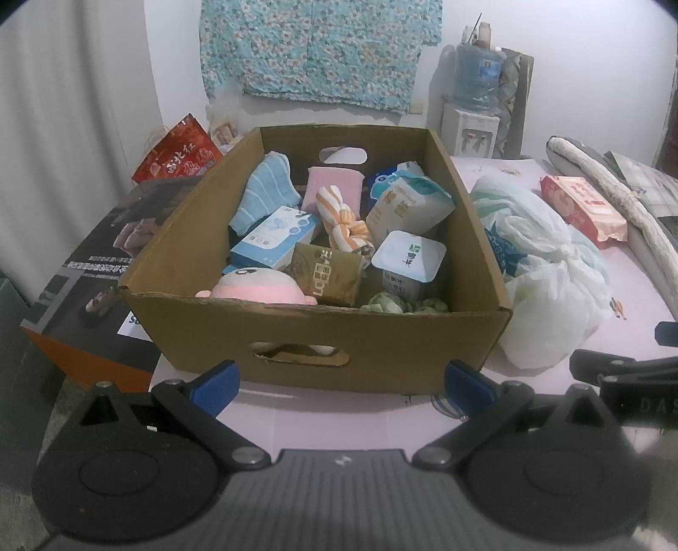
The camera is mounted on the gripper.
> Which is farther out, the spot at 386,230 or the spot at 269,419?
the spot at 386,230
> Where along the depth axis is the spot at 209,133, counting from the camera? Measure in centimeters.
around 166 centimeters
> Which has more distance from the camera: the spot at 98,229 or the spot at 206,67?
the spot at 206,67
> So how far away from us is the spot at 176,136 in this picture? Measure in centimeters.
around 122 centimeters
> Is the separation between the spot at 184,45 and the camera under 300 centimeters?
yes
